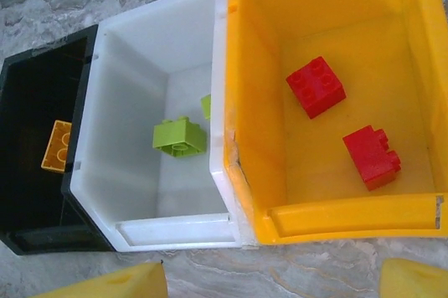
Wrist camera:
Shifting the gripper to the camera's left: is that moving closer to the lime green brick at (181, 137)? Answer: Yes.
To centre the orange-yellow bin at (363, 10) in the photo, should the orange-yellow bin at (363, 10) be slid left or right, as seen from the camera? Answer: Left.
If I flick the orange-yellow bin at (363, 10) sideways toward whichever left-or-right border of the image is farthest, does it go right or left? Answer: Left.
